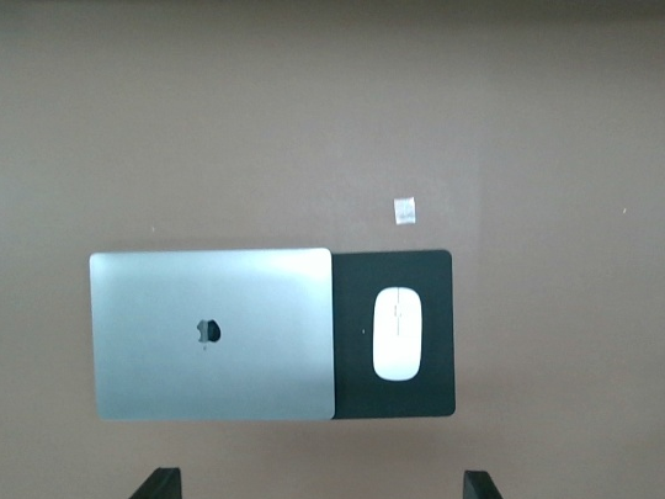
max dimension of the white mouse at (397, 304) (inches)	4
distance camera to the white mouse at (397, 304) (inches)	23
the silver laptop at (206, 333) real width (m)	0.21
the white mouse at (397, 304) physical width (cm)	6
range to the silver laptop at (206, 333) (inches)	23
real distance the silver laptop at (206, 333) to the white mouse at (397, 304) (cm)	24
